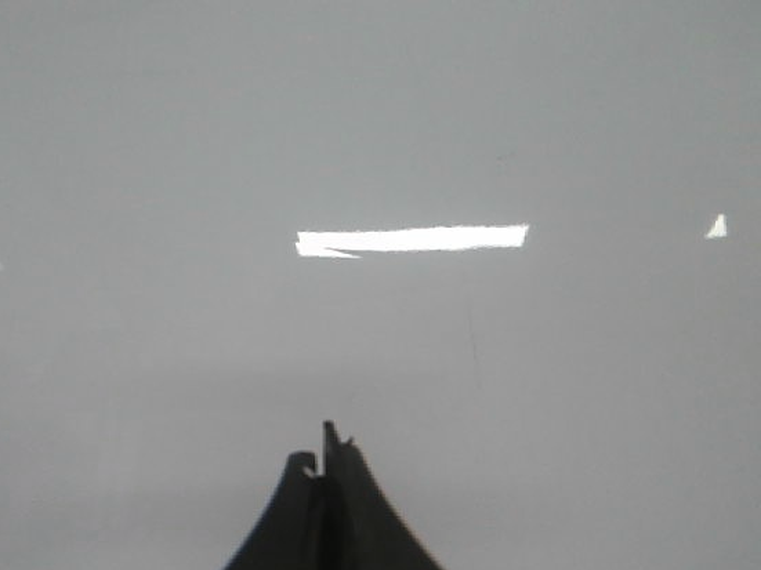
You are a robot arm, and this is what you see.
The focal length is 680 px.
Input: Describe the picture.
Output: A dark gripper points up from the bottom edge against a plain, shiny light grey surface with a long bright glare and a smaller one at the right.
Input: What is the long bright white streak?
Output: a reflection of a light
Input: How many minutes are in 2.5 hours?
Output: 150 minutes
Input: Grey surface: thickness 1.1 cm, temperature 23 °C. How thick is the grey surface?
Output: 1.1 cm
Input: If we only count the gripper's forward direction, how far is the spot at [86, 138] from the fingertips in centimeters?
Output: Around 27.2 centimetres
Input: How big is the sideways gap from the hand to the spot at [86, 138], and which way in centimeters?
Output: Left by 12.6 centimetres
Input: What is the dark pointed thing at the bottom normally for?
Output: gripping and picking things up
